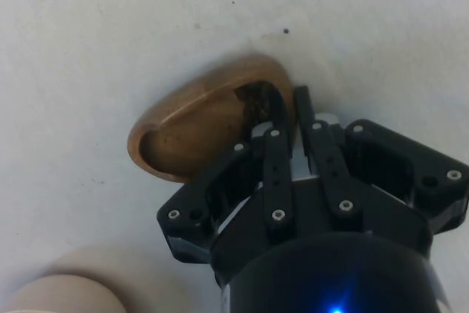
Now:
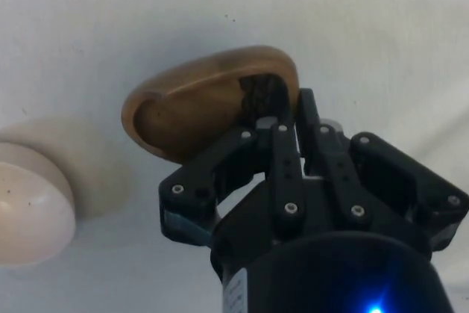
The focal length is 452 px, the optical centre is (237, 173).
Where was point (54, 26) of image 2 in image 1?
[67, 165]
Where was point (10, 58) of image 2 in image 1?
[38, 200]
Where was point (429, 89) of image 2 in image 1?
out of view
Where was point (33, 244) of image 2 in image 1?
out of view
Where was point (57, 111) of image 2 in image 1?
[96, 238]
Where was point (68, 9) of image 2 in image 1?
[75, 148]
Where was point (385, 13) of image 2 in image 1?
[447, 76]
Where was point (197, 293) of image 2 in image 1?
out of view
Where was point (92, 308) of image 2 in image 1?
out of view
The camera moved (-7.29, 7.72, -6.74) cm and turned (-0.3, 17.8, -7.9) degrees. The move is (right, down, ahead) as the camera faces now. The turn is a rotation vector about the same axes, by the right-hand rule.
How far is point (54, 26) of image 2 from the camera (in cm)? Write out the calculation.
Same point in image 1: (67, 165)
Lens distortion: small
With the camera's turn undone = (67, 165) rotated by (0.3, -17.8, 7.9) degrees = (-117, 122)
Shift in x = -117 - 54 = -171 px
Pixels from centre = -117 - 237 = -354 px
Depth = (focal length × move right - pixels from centre × move ahead) / shift = (452 × (-7.29) - (-354) × (-6.74)) / (-171) = (-3295.08 - 2385.96) / (-171) = -5681.04 / (-171) = 33.2 cm
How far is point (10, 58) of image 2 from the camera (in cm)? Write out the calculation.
Same point in image 1: (38, 200)
Lens distortion: small
With the camera's turn undone = (38, 200) rotated by (0.3, -17.8, 7.9) degrees = (-166, 158)
Shift in x = -166 - 10 = -176 px
Pixels from centre = -166 - 237 = -403 px
Depth = (focal length × move right - pixels from centre × move ahead) / shift = (452 × (-7.29) - (-403) × (-6.74)) / (-176) = (-3295.08 - 2716.22) / (-176) = -6011.3 / (-176) = 34.2 cm
